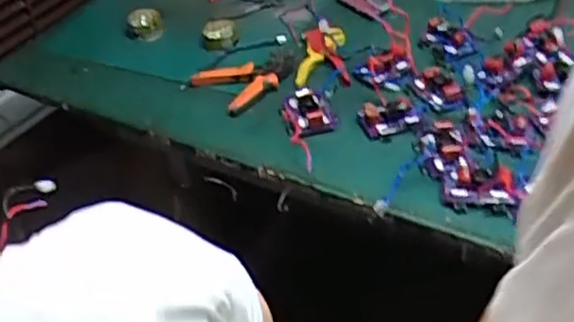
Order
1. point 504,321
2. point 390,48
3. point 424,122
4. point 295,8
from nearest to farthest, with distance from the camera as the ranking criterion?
point 504,321, point 424,122, point 390,48, point 295,8

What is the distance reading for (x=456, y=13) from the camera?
128.0cm

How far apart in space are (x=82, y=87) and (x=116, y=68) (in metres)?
0.071

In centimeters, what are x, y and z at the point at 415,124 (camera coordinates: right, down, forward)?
(19.8, -5.6, 110.7)

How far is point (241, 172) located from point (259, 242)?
21.8cm

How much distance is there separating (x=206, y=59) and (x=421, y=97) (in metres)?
0.390

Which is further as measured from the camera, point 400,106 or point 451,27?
point 451,27

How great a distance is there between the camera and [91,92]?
1.209 meters

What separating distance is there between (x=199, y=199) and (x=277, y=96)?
218 mm

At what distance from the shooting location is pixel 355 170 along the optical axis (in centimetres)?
103.3

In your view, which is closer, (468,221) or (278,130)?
(468,221)

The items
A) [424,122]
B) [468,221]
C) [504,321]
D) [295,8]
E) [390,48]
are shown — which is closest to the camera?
[504,321]

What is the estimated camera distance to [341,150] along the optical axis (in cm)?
107.5

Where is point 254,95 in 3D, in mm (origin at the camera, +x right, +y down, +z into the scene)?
(-54, -109, 1178)

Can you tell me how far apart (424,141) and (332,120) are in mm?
153

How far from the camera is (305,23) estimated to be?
4.332 feet

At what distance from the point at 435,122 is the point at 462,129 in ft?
0.149

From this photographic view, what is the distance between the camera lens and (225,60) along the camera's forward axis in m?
1.271

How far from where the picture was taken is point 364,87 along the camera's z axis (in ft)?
3.802

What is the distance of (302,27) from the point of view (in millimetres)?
1313

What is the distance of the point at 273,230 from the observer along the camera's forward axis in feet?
4.068

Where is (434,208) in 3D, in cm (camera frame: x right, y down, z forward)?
(20.0, 6.5, 97.4)

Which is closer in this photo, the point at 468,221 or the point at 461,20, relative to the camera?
the point at 468,221
